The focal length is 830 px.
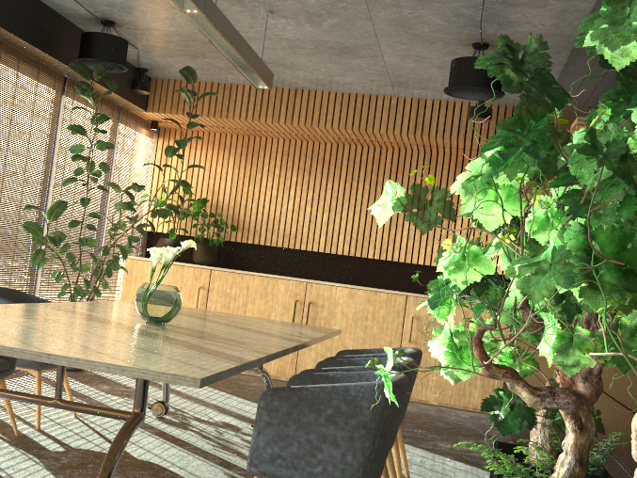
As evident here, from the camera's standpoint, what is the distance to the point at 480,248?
1516 mm

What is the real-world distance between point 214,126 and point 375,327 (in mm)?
3304

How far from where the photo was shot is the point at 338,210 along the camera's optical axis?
1087 centimetres

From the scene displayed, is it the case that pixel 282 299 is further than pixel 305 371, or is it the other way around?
pixel 282 299

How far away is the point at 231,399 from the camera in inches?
327

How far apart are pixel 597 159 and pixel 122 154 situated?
9.50m

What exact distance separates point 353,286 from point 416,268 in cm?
111

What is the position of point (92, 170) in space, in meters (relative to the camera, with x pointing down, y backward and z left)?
(-0.72, -8.68, 2.39)

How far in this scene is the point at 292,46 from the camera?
26.4ft

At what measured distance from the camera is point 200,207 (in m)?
10.8

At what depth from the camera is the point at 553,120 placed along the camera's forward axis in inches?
54.1

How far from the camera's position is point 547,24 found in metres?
6.60

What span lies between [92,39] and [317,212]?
169 inches

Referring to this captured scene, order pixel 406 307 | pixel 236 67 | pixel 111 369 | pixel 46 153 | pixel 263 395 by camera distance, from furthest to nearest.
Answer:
1. pixel 406 307
2. pixel 46 153
3. pixel 236 67
4. pixel 263 395
5. pixel 111 369

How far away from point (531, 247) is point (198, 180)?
33.6 ft

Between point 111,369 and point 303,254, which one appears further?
point 303,254

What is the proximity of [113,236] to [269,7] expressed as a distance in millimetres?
3799

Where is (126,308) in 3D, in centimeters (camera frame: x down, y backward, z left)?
(51, -608, 142)

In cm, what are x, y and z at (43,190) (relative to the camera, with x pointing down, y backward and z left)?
(-50, -837, 281)

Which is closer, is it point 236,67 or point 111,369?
point 111,369

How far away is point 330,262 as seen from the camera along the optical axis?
11041 millimetres

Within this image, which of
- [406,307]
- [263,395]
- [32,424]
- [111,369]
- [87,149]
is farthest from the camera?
[406,307]

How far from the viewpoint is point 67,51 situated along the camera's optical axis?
801cm
